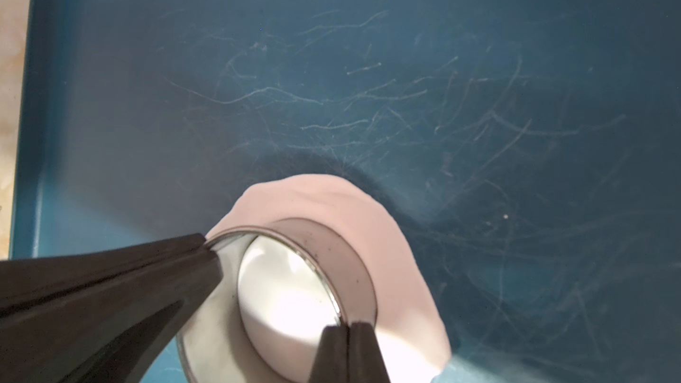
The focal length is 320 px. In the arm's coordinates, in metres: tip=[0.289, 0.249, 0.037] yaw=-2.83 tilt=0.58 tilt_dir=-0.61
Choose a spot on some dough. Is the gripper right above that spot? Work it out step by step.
Dough: pixel (398, 262)
Going straight down, the gripper lands at: (364, 323)
Gap right in the image ≈ 0.010 m
Gap up in the image ≈ 0.019 m
Image right, in the arm's axes = (cos(yaw), sin(yaw)) = (cos(-2.83), sin(-2.83)) = (-0.952, -0.307)
Image up, in the arm's axes = (-sin(yaw), cos(yaw)) = (0.307, -0.952)
Move = gap right × image right + gap up × image up = 0.010 × (-0.952, -0.307) + 0.019 × (0.307, -0.952) = (-0.004, -0.021) m
New position = tip + move = (0.289, 0.249) + (-0.004, -0.021) = (0.285, 0.228) m
Length of the move = √((-0.004)² + (-0.021)²) = 0.021 m
Lined up (within 0.02 m)? 0.021 ≥ 0.02, so no
